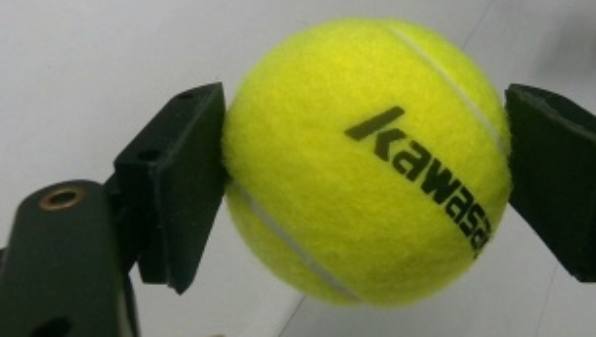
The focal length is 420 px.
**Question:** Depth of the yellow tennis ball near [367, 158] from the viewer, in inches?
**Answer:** 2.6

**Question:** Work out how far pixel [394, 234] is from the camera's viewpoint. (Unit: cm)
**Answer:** 6.8

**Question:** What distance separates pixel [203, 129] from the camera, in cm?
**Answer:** 8.7

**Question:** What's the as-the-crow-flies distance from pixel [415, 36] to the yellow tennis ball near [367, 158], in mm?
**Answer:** 28

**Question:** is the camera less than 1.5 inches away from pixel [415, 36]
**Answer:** nope

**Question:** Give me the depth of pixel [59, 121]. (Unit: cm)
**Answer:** 22.7

